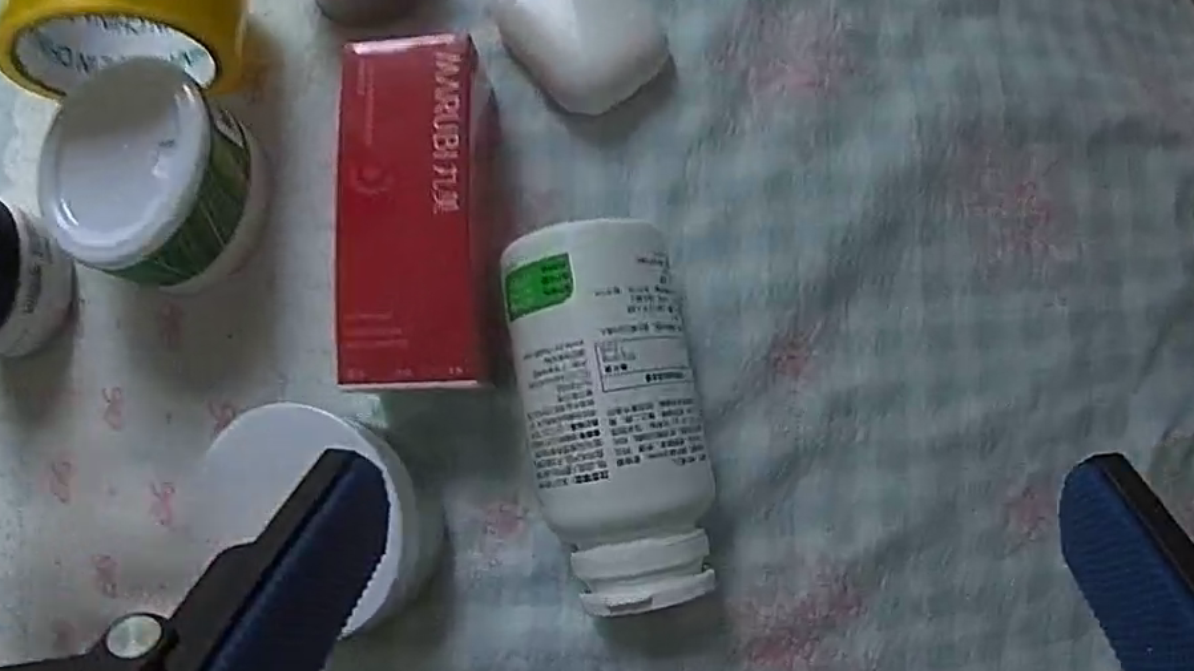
[request] Roughly how far is the red carton at (418, 106) from the small white bottle at (609, 400) in the actual scene? I need it in centimetres.
[reply] 10.2 cm
[request] Compute the real length of the small white bottle. I need it in centimetres.
[reply] 10.5 cm
[request] For my lab report, what is the width of the small white bottle? I need it in centimetres.
[reply] 4.7 cm
